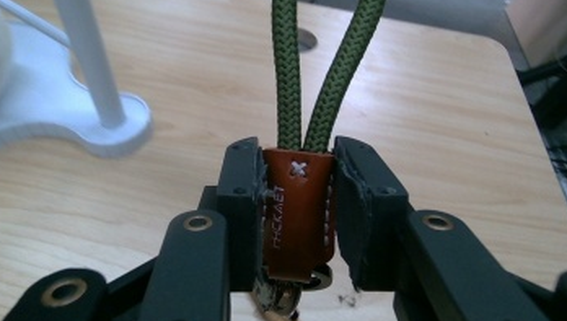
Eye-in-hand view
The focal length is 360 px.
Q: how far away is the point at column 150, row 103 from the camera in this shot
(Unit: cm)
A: About 31.1 centimeters.
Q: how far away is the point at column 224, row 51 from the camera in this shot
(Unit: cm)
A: About 36.8 centimeters.
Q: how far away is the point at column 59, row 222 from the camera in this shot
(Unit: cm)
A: About 23.5 centimeters.
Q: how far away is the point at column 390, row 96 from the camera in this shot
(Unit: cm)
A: About 35.4 centimeters.
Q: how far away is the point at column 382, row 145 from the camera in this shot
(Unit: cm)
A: About 31.2 centimeters.
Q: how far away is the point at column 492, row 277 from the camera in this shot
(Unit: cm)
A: About 5.8 centimeters.
